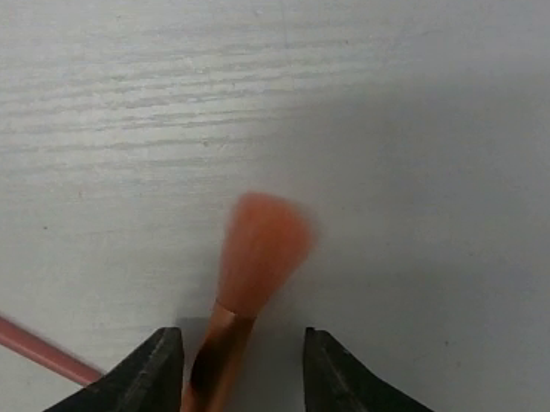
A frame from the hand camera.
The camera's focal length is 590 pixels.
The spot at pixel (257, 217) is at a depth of 14.5 centimetres.
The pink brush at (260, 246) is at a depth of 14.5 centimetres.
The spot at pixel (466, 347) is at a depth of 14.7 centimetres.
